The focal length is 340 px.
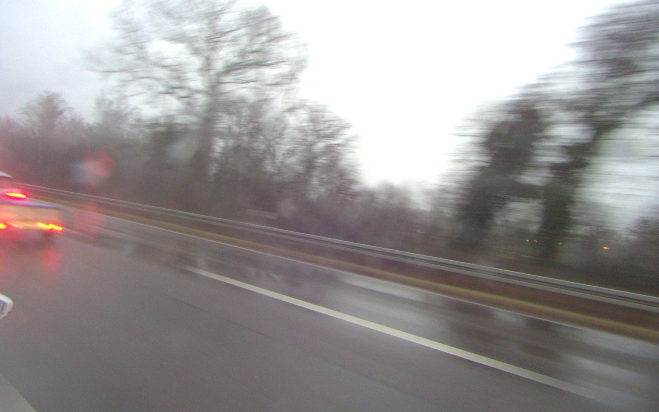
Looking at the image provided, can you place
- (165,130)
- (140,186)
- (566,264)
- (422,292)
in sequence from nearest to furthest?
1. (422,292)
2. (566,264)
3. (165,130)
4. (140,186)

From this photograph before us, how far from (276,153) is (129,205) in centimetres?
1531

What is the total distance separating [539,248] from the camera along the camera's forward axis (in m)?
18.4

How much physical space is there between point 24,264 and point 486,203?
2792 centimetres

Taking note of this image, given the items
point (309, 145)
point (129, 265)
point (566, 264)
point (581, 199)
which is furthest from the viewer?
point (309, 145)

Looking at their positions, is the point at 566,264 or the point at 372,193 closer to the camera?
the point at 566,264

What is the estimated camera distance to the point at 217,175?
1418 inches

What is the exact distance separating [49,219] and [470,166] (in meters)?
29.8

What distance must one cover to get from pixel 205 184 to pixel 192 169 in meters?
1.93

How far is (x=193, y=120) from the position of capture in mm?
33879

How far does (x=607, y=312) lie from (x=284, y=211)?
26.6 m

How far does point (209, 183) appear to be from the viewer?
34.7m

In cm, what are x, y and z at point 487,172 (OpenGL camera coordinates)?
(1261, 331, -2732)

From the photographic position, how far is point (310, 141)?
4685 cm

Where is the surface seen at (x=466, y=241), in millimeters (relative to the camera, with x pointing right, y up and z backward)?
(10961, -2020, -27373)

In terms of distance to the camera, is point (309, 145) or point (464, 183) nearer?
point (464, 183)

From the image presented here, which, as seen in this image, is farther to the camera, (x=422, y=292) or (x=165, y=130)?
(x=165, y=130)

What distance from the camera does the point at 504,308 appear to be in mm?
7899

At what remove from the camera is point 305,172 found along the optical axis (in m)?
48.8

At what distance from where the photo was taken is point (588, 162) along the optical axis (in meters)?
19.8

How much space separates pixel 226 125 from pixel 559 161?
99.8 ft

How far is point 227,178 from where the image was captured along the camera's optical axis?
36.3m

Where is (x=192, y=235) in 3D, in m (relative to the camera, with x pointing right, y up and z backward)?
(-5.69, -0.79, -13.88)
